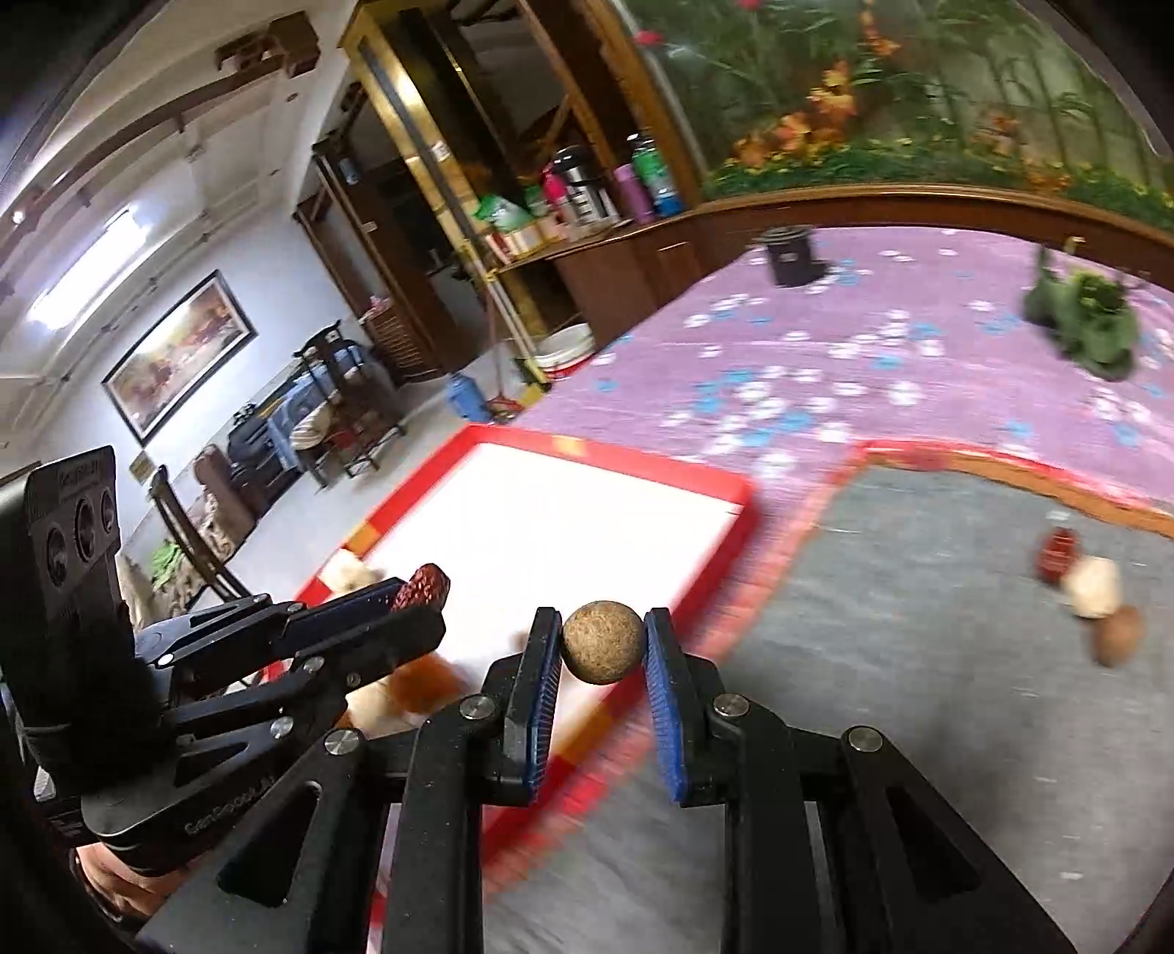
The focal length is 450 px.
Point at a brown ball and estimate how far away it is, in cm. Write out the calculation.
Position in the image: (602, 643)
Opposite edges: (603, 600), (603, 685)
Apparent size = 685 - 600 = 85 px
Physical size ≈ 2.2 cm
Distance from the camera = focal length × physical size / apparent size = 450 × 2.2 / 85 = 11.6 cm
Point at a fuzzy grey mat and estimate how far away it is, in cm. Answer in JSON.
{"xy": [918, 661], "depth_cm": 13.2}
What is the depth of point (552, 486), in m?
0.300
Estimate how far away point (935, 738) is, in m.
0.108
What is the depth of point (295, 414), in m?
2.764
